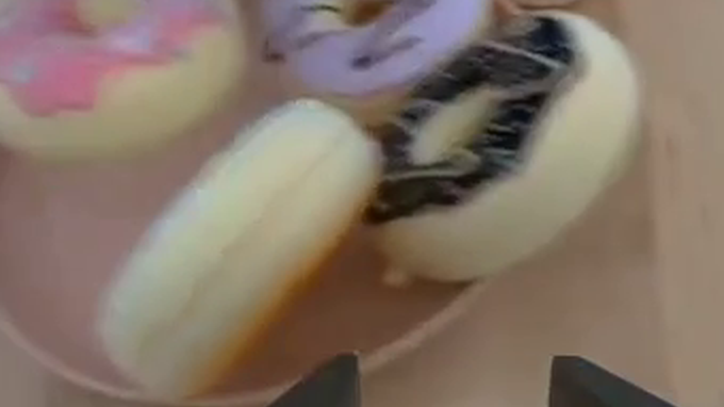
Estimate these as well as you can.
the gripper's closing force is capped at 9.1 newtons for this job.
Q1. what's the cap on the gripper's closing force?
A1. it's capped at 9.1 newtons.

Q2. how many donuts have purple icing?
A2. just one

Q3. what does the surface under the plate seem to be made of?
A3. it looks like light brown wood, though the photo is blurry.

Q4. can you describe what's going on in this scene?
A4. a blurry close-up shows several donuts on a pinkish plate, with pink, purple and dark brown toppings, plus a plain-looking one tipped on its side. the plate sits on a light brown surface, and two dark gripper tips poke in at the bottom edge.

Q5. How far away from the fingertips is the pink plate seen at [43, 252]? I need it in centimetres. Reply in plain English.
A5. The gap from the gripper tips to the pink plate seen at [43, 252] is around 17.6 cm.

